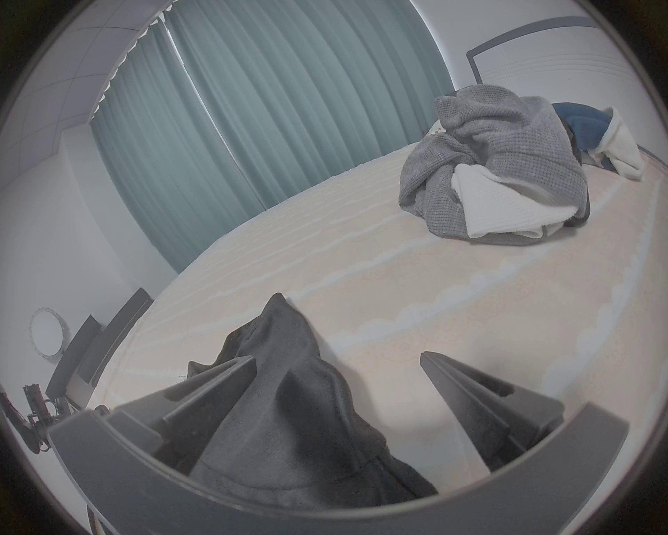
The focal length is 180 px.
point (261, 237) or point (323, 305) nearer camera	Point (323, 305)
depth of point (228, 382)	6 centimeters
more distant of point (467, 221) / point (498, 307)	Point (467, 221)
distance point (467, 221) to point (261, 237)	51 centimeters
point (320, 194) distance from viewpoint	63 centimeters
